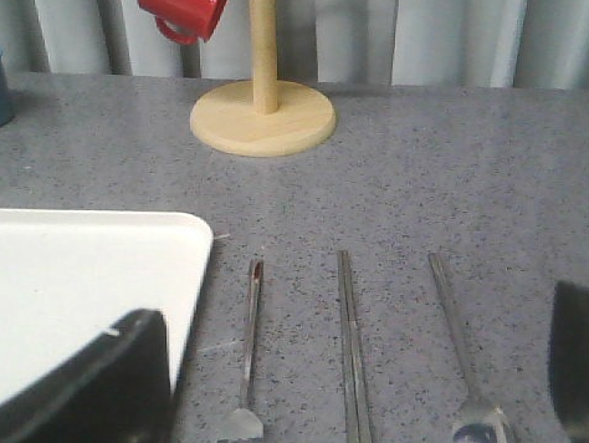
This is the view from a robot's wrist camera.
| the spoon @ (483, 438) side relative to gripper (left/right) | Right |
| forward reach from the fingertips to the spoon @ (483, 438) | 0.174 metres |
